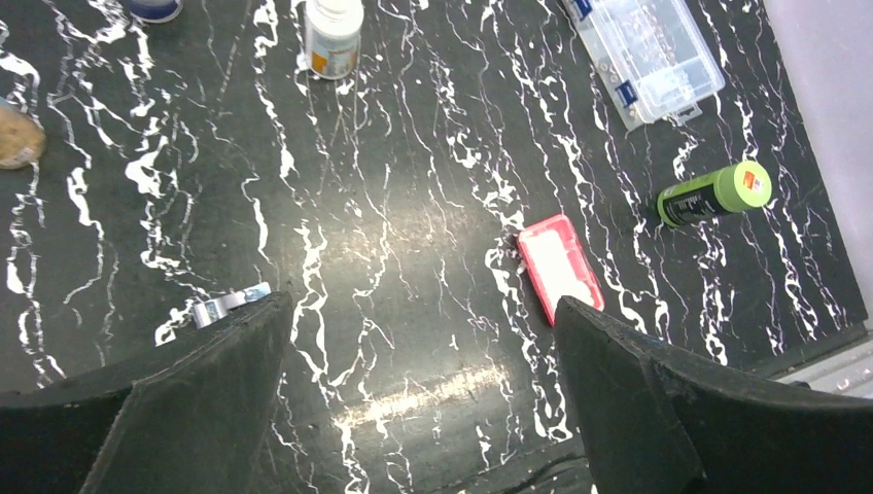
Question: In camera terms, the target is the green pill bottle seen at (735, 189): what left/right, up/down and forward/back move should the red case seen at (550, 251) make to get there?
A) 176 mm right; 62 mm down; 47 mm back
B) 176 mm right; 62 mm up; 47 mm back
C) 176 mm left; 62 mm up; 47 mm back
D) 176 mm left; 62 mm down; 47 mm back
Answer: B)

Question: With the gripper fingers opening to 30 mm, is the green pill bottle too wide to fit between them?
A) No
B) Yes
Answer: B)

